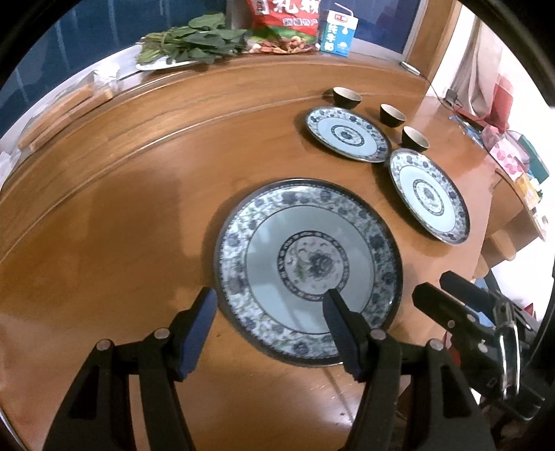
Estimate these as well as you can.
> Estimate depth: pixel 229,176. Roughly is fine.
9 inches
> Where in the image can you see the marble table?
can't see any marble table
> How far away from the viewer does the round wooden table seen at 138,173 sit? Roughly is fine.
9 inches
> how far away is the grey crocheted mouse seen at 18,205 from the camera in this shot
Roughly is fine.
not in frame
